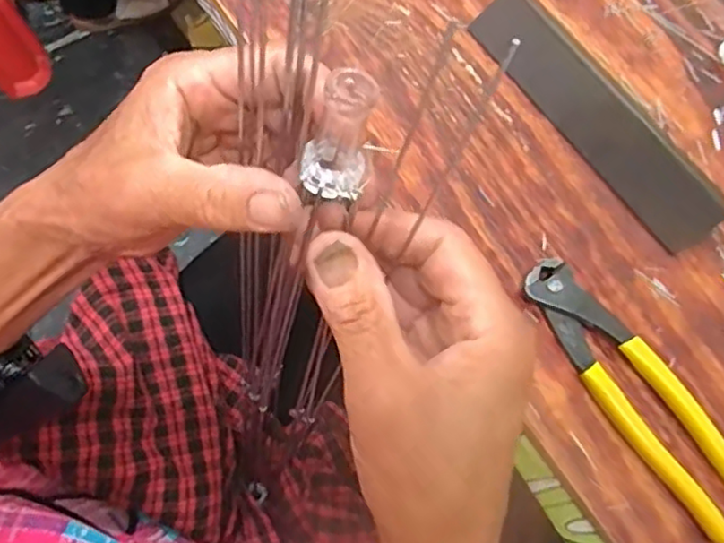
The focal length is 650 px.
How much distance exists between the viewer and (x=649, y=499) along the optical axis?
0.36 meters

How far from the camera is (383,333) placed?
0.22 m

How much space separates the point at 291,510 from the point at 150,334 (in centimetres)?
16.6

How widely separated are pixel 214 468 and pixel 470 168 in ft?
0.88

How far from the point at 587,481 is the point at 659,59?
277 millimetres

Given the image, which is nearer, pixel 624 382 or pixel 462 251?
pixel 462 251

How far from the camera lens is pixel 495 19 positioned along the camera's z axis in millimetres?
433

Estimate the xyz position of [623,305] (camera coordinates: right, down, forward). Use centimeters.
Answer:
(15.1, 1.9, 39.4)

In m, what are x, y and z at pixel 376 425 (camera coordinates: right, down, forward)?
(0.004, 0.049, 0.210)

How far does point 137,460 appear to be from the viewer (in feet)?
1.35

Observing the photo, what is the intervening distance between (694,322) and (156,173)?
322mm

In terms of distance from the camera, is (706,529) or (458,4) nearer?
(706,529)

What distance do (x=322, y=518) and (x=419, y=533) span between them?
243mm

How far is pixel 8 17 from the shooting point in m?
1.08

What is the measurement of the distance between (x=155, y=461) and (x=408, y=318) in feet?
0.81

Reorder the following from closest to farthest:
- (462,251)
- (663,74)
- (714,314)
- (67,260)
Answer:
1. (462,251)
2. (67,260)
3. (714,314)
4. (663,74)

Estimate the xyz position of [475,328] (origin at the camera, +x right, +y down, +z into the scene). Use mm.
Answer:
(38, 19, 224)

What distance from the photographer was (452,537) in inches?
8.48

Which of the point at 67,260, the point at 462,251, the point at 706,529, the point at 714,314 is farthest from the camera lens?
the point at 714,314

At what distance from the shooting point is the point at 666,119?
43.4 cm

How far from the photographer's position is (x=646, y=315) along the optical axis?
395 millimetres

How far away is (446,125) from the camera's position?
16.61 inches

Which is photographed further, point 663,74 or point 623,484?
point 663,74
